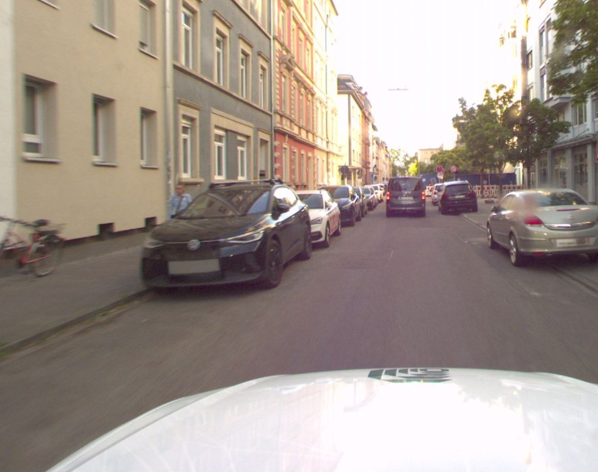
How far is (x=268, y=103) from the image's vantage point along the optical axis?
2366 cm

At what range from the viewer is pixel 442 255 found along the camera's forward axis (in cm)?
1020

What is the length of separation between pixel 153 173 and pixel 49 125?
11.2 ft

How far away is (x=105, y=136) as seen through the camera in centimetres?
1174

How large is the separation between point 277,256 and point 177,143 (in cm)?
820

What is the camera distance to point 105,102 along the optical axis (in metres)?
11.7

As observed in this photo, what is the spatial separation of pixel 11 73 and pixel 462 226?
45.3ft

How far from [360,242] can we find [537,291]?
6.78 m

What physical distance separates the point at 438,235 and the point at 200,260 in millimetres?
8631

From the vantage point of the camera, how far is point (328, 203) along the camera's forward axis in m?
13.4

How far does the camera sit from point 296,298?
7047mm

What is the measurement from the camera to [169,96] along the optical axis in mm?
14343

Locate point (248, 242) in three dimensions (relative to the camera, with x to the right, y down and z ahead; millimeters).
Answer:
(-642, 70, 7435)

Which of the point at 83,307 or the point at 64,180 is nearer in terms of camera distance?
the point at 83,307

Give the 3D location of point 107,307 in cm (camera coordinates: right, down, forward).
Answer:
(-236, 87, 724)

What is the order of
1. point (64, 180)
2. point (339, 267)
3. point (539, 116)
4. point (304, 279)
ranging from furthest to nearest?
1. point (539, 116)
2. point (64, 180)
3. point (339, 267)
4. point (304, 279)

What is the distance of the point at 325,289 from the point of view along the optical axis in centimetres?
744

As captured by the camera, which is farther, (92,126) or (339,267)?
(92,126)

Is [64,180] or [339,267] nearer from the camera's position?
[339,267]

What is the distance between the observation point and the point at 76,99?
34.1ft

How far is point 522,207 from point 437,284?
270 cm

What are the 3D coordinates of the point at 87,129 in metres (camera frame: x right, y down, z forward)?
(-4.03, -2.13, 10.71)

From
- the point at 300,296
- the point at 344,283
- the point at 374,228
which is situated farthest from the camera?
the point at 374,228
